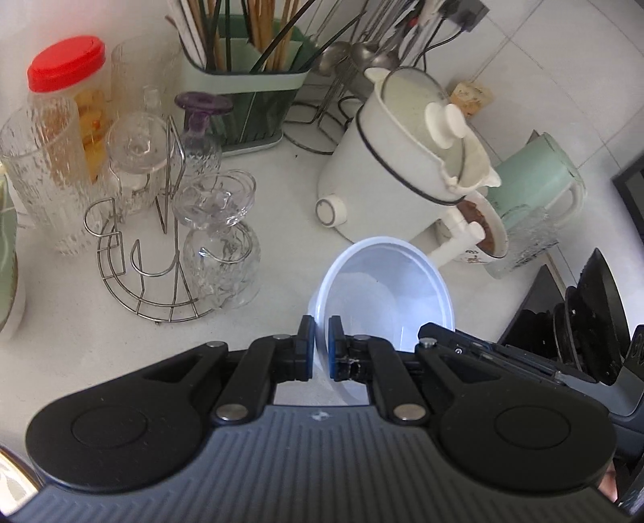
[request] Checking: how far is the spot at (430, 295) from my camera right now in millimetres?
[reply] 218 mm
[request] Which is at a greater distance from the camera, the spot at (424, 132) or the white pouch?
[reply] I can't tell, because I don't see any white pouch.
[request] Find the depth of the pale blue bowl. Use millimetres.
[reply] 228 mm
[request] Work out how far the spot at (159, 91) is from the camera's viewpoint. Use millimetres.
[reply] 242 mm
